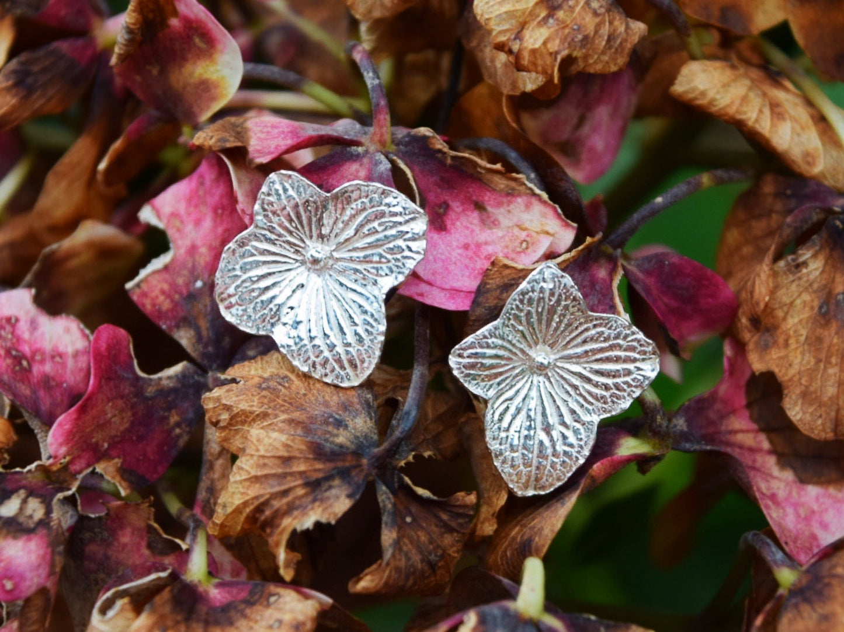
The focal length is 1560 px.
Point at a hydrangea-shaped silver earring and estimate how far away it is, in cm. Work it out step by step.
Location: (550, 379)
Edges: (515, 492), (574, 283)
Size in the image = √((574 − 515)² + (492 − 283)²) = 217 px
Physical size ≈ 1.6 cm
Distance from the camera = focal length × physical size / size in the image = 1560 × 1.6 / 217 = 11.5 cm
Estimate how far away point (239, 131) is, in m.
0.12
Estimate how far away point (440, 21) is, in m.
0.13
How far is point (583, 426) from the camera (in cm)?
11.3
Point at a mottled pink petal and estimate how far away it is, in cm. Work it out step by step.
Location: (193, 262)
Edges: (189, 352), (208, 156)
Size in the image = √((208 − 189)² + (352 − 156)²) = 197 px
Physical size ≈ 1.6 cm
Distance from the camera = focal length × physical size / size in the image = 1560 × 1.6 / 197 = 12.7 cm
